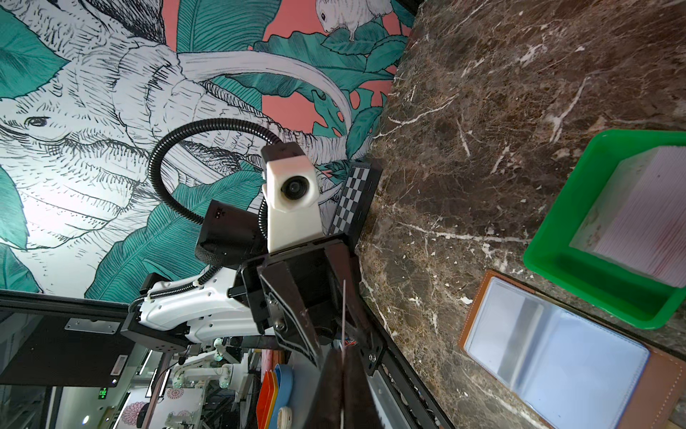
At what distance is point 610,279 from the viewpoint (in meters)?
0.213

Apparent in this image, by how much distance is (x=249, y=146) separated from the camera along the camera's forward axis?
2.101 feet

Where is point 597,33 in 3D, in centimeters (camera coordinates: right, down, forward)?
(29.0, -20.1, 27.1)

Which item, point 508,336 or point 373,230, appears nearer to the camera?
point 508,336

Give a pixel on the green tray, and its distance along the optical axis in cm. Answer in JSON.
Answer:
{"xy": [556, 256], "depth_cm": 24.7}

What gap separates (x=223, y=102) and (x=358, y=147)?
0.387 m

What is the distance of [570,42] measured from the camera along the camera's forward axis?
29.4 centimetres

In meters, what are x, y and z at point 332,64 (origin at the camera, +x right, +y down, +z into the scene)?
(-0.022, -0.411, 0.663)

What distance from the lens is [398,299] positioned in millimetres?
445

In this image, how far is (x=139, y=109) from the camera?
21.14 inches

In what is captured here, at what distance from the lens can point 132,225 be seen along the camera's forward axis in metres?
0.598

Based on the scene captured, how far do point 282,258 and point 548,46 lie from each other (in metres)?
0.422

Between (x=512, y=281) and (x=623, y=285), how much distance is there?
0.285ft

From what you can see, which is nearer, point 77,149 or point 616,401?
point 616,401

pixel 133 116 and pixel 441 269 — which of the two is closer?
pixel 441 269

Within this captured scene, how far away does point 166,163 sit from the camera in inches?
22.98

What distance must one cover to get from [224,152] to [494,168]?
0.600 meters

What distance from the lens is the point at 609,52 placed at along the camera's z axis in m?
0.257

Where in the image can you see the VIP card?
(344, 315)
